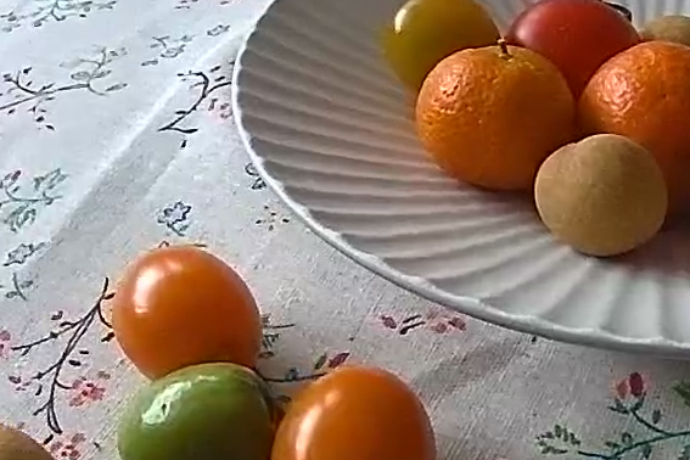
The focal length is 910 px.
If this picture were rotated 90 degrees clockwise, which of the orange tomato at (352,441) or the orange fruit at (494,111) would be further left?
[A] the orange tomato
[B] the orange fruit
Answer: A
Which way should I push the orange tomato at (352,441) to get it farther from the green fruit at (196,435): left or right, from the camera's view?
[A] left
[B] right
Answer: B
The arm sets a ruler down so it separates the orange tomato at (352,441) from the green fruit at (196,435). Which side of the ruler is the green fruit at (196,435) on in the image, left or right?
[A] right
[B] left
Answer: B
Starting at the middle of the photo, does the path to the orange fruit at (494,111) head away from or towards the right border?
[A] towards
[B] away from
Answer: A
